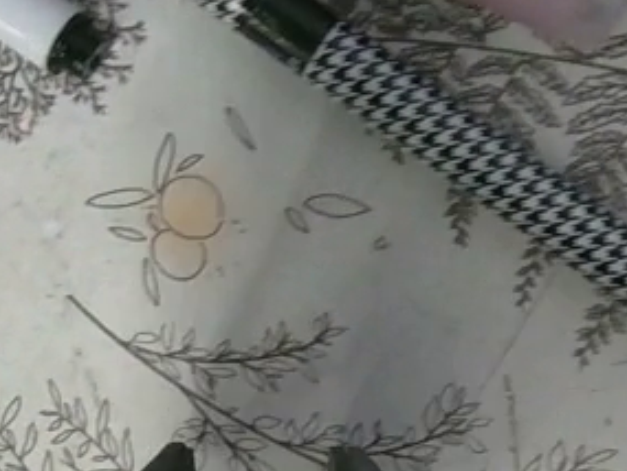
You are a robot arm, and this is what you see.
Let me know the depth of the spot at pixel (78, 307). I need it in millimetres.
151
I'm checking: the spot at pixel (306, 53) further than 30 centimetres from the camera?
nope
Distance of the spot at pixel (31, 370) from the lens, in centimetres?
15.4
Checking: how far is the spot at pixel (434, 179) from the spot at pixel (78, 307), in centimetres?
5.9
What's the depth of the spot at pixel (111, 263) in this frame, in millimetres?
148
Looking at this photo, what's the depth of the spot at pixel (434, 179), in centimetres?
13.9
